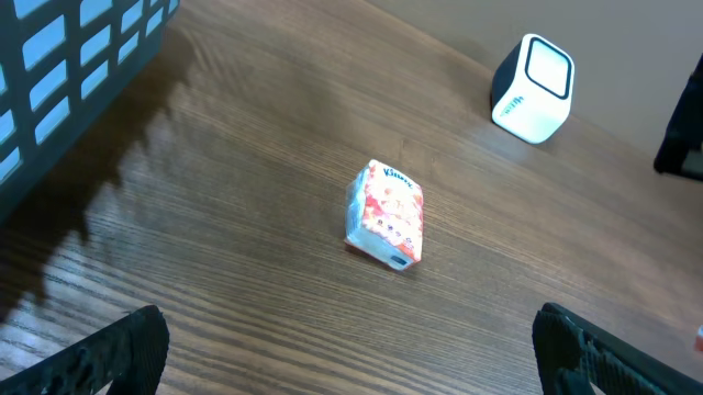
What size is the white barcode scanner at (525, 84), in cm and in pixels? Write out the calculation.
Real size ≈ 11.4 cm
Edge pixels: (498, 68), (569, 110)
Apparent size = √((569 - 498)² + (110 - 68)²) = 82 px
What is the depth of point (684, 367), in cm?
34.9
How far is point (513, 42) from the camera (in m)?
0.560
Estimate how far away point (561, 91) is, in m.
0.460
